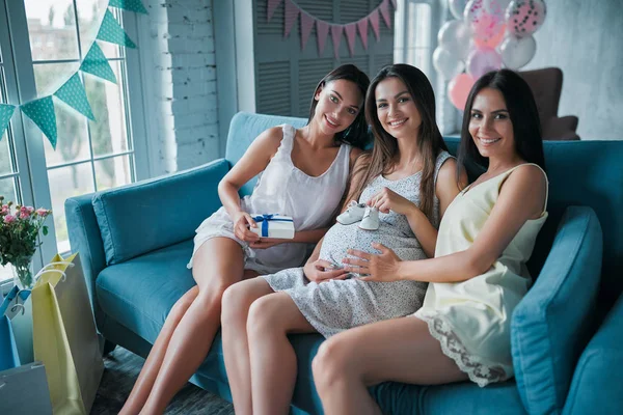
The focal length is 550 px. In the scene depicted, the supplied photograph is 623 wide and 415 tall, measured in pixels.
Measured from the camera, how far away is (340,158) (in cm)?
198

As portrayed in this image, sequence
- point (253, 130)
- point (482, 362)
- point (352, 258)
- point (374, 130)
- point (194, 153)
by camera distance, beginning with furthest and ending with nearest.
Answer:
point (194, 153) > point (253, 130) > point (374, 130) > point (352, 258) > point (482, 362)

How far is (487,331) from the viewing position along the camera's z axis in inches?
49.4

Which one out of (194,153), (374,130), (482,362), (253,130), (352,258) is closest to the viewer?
(482,362)

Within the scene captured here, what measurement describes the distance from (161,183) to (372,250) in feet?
3.24

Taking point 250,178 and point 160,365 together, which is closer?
point 160,365

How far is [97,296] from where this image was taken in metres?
2.06

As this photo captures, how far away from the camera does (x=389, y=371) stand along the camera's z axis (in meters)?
1.28

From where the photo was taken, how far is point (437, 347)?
4.20 feet

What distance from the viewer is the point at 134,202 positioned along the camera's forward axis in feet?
6.87

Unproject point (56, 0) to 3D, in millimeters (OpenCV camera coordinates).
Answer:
(-1159, -942, 2523)

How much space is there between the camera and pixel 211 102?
3164 millimetres

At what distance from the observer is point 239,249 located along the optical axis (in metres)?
1.89

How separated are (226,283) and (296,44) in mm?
2155

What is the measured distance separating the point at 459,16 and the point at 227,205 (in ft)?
9.40

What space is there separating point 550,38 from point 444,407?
4.75 m

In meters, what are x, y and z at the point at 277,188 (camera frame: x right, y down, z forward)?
(-0.12, -0.07, 1.97)

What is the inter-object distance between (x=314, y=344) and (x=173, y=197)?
3.31 feet

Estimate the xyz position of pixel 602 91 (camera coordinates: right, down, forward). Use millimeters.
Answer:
(2497, -993, 4758)

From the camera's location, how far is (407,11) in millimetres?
5438

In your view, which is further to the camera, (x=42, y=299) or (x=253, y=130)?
(x=253, y=130)

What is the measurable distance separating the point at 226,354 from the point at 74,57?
1.81 meters

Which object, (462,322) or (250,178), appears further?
(250,178)
